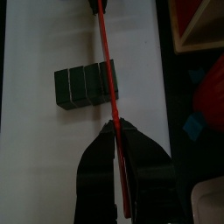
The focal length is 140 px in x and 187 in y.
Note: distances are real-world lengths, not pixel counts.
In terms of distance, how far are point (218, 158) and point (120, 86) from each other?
15.7cm

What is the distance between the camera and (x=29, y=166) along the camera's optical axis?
19.3 cm

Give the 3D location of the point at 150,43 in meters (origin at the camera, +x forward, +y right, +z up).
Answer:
(0.205, 0.057, 0.078)

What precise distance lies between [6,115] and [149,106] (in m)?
0.210

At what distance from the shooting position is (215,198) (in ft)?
0.607

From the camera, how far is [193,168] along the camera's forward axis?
7.42 inches

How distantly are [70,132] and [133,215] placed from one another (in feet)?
0.419

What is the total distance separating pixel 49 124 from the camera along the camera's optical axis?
0.650 ft

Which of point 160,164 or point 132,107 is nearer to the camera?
point 160,164

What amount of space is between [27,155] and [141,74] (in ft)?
0.611

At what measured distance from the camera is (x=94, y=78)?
0.168m

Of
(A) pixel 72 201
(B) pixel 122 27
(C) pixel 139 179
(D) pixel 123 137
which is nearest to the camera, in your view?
(C) pixel 139 179

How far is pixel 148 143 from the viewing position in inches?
3.61

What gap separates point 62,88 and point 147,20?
0.485 ft

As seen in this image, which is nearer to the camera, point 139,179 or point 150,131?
point 139,179

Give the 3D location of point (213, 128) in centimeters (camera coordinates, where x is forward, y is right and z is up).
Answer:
(17.6, 13.0, -1.5)

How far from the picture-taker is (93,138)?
19.5 cm

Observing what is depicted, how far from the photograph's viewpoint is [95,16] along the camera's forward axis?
0.698ft

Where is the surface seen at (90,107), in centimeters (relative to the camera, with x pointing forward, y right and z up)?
(19.9, -3.2, 0.6)

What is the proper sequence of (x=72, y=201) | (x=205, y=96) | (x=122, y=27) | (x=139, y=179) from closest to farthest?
(x=139, y=179)
(x=205, y=96)
(x=72, y=201)
(x=122, y=27)

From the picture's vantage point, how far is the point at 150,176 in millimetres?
72

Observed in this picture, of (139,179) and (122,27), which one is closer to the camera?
(139,179)

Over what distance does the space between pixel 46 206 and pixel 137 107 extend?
16.4 cm
